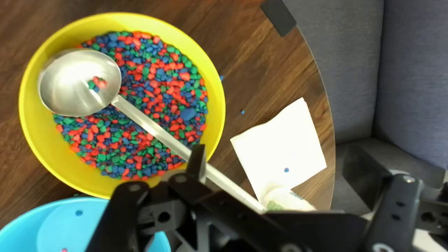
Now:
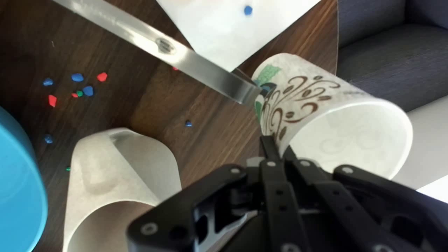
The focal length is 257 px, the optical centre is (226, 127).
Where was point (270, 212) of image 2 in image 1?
on the gripper
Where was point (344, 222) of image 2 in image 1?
on the gripper
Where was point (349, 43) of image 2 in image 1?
hidden
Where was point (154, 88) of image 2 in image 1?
hidden
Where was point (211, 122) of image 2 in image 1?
hidden
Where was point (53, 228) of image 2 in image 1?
out of view
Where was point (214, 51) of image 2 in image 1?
[262, 190]
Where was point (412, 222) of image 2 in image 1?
on the gripper
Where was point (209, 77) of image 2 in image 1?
hidden
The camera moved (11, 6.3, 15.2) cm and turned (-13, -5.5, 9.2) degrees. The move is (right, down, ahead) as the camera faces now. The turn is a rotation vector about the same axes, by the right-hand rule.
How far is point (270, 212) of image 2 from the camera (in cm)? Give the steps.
In image 1: it moves with the camera, so can't triangulate
Depth by eye ≈ 8.6 cm
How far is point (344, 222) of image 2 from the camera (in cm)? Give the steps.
In image 1: it moves with the camera, so can't triangulate
Depth by eye ≈ 8.1 cm
